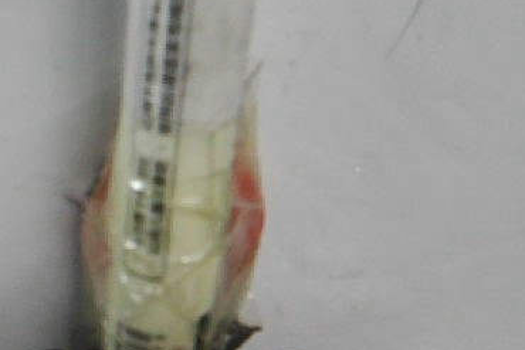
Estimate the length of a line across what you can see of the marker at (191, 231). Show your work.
Physical size ≈ 2.8 cm
Edges: (86, 226), (259, 235)
Apparent size = √((259 − 86)² + (235 − 226)²) = 173 px
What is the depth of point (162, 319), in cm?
9.7
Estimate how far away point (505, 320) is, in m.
0.147
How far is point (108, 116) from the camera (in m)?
0.110
